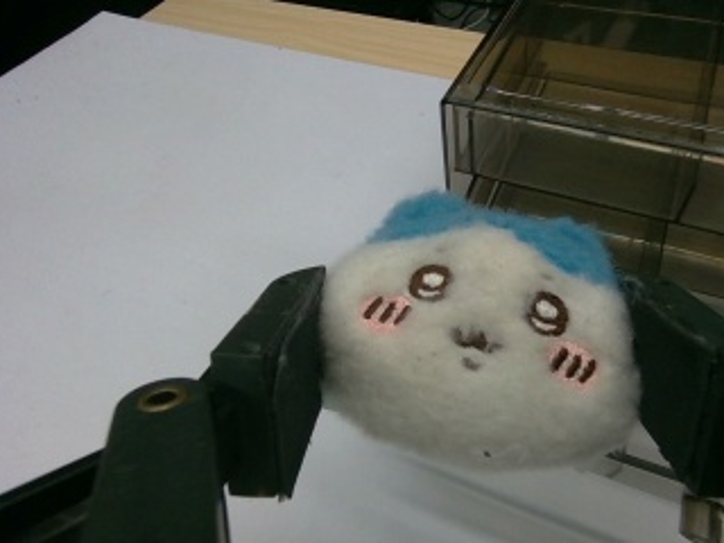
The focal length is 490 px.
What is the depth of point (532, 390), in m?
0.070
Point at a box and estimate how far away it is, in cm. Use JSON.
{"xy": [591, 118], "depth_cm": 14.7}
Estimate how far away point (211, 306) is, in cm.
24.7
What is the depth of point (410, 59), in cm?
38.7
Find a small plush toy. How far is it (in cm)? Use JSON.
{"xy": [483, 374], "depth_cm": 6.9}
